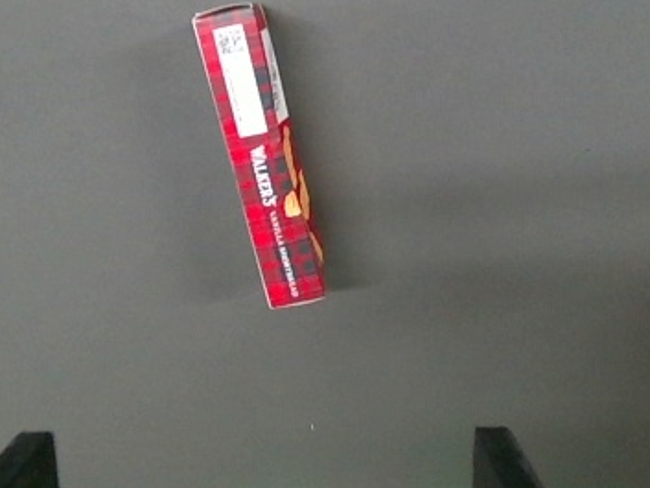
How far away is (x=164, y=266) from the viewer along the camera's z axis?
0.623 meters

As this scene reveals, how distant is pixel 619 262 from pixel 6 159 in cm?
52.7

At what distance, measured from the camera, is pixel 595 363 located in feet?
2.116

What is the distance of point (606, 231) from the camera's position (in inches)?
23.75

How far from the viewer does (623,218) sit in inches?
23.59

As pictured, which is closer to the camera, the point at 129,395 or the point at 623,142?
the point at 623,142

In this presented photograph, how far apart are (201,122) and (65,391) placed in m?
0.289

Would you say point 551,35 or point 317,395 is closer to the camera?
point 551,35

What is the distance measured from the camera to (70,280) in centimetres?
63.0

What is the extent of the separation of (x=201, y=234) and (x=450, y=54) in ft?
0.836

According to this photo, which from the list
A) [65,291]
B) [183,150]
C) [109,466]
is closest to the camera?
[183,150]

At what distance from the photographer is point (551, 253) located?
2.005ft

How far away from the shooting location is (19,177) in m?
0.599

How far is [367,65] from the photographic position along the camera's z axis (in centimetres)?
56.2

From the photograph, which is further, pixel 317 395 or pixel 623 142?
pixel 317 395

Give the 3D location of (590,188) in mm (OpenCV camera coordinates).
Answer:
(219, -46, 591)

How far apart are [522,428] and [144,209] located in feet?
1.296

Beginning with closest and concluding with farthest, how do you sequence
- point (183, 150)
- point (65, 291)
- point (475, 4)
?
point (475, 4), point (183, 150), point (65, 291)

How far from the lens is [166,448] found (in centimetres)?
68.6

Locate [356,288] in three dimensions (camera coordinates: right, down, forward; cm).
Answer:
(2.7, 3.8, 62.6)

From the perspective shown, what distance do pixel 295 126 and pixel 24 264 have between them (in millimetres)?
270

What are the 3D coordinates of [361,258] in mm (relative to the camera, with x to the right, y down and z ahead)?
(31, 12, 617)

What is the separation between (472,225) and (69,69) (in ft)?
1.170
